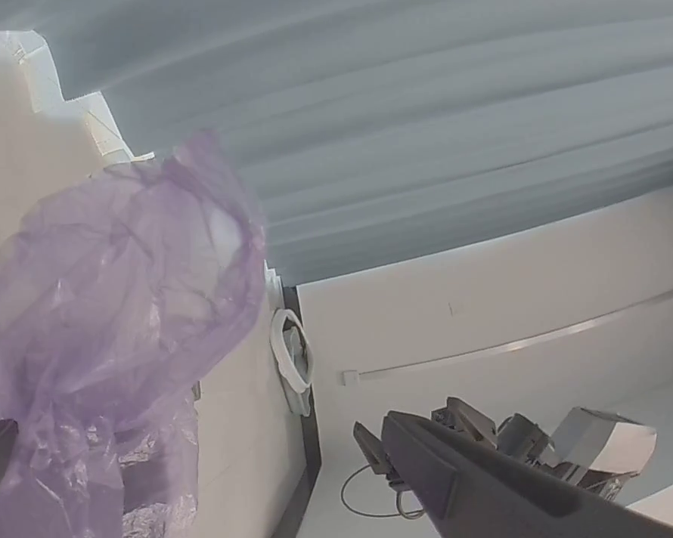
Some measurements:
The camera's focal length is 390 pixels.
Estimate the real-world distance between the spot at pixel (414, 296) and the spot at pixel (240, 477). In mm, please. Approximately 1469 mm
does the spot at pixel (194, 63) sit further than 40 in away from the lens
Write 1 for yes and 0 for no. 0
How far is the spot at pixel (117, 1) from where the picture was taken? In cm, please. Approximately 42.1 cm
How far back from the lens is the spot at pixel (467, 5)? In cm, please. Approximately 60.0 cm
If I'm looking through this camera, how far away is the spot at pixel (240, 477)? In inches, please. Approximately 44.1 in
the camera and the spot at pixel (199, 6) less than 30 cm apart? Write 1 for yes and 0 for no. 0
